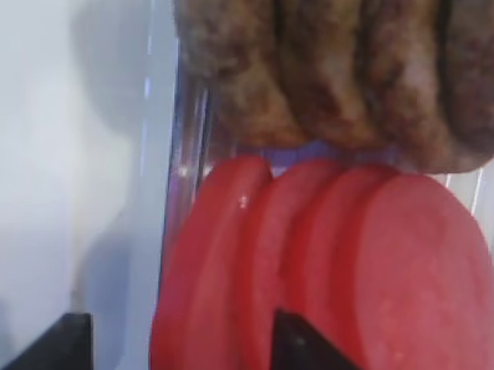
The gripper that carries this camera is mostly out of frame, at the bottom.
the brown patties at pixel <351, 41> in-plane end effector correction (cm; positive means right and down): (3.9, -5.8)
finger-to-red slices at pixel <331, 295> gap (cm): 5.4
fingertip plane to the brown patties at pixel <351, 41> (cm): 4.2
